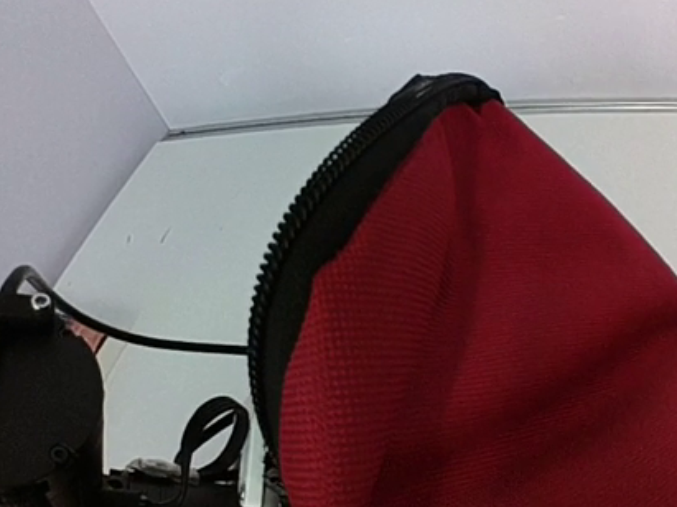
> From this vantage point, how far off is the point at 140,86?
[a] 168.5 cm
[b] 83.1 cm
b
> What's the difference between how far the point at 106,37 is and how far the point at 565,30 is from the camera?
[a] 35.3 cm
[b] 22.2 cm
b
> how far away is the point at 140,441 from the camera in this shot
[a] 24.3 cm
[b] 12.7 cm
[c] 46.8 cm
c
